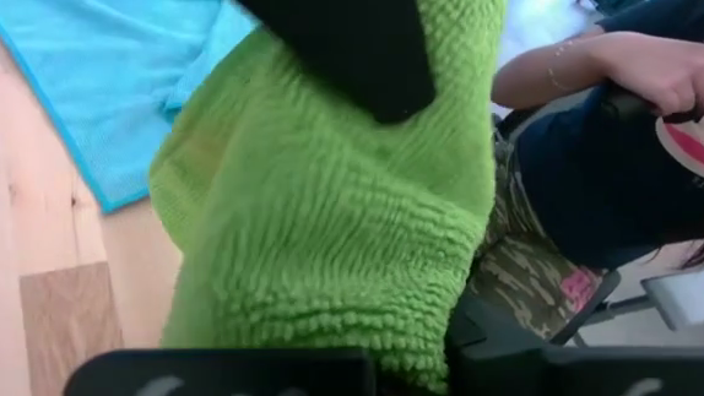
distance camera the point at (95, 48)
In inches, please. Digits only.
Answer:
13.8
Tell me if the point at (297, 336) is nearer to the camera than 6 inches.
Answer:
Yes.
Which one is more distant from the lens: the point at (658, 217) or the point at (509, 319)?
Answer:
point at (509, 319)
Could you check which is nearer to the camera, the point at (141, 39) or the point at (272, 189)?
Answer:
point at (272, 189)
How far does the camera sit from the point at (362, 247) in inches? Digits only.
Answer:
2.8
